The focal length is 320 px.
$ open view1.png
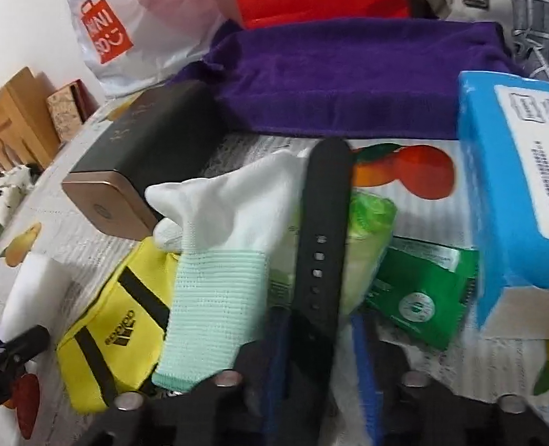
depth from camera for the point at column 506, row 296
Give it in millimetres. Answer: 89 mm
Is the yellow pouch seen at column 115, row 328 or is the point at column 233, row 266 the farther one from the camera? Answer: the yellow pouch seen at column 115, row 328
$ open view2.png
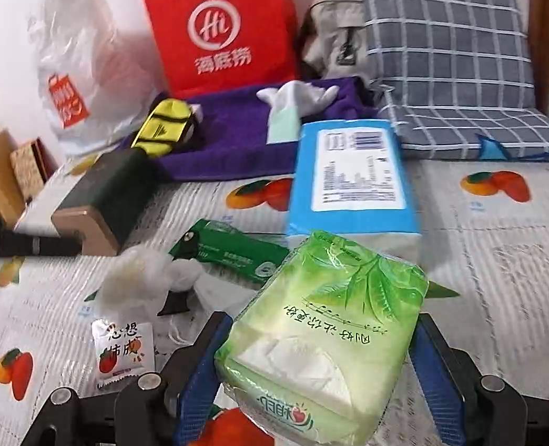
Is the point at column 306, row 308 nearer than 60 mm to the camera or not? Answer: no
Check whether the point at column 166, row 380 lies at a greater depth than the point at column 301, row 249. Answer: no
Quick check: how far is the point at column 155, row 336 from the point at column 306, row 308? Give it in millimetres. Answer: 179 mm
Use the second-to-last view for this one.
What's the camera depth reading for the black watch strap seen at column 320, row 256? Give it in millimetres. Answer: 115 mm
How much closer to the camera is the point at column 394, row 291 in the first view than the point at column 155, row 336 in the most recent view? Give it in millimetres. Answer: 87 mm
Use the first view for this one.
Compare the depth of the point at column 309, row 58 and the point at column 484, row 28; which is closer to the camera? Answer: the point at column 484, row 28
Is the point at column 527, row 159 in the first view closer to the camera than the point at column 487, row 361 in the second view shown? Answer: yes
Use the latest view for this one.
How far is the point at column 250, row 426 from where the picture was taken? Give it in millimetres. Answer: 172 mm
